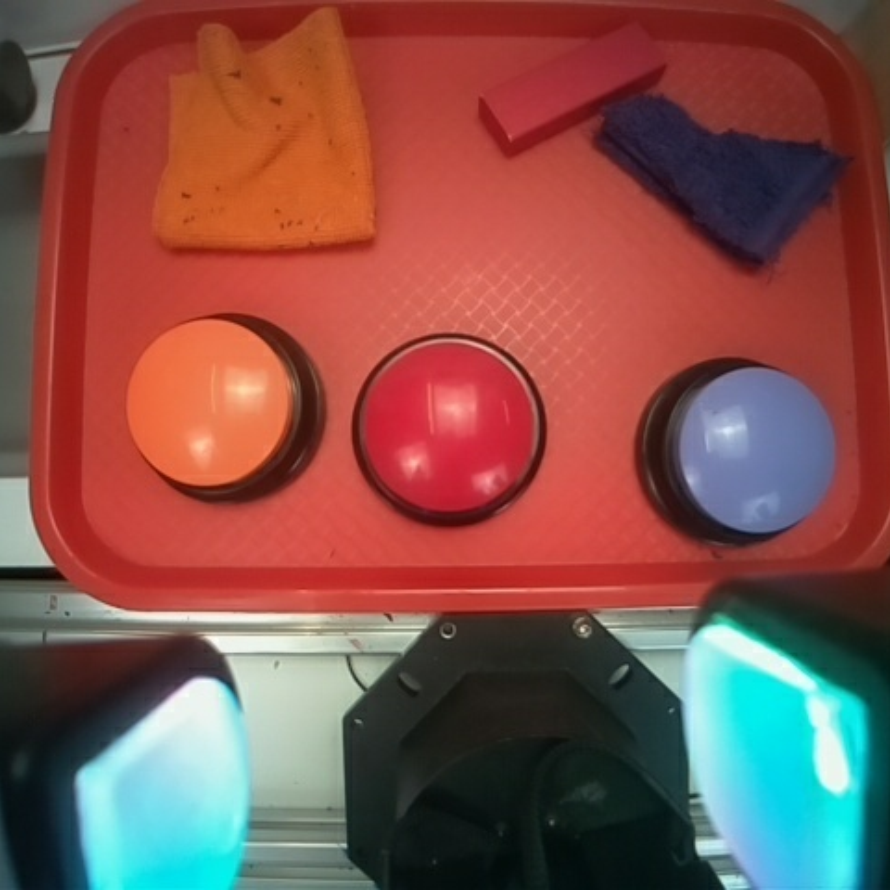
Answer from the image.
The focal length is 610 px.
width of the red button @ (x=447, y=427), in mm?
~81 millimeters
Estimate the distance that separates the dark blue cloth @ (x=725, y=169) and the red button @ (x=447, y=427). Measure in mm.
~182 millimeters
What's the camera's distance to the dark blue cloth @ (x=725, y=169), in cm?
~28.3 centimeters
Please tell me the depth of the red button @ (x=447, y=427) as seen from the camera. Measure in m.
~0.256 meters
